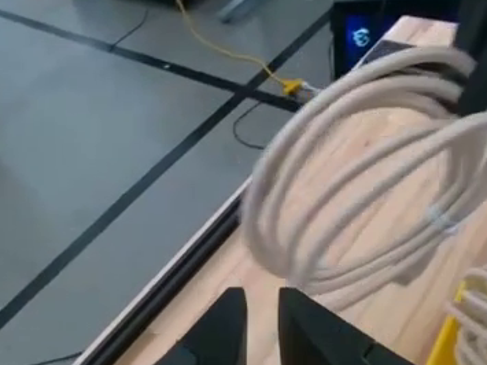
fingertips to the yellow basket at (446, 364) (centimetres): 30
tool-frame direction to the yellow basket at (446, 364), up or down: down
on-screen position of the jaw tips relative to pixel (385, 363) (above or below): above
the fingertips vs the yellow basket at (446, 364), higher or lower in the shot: higher
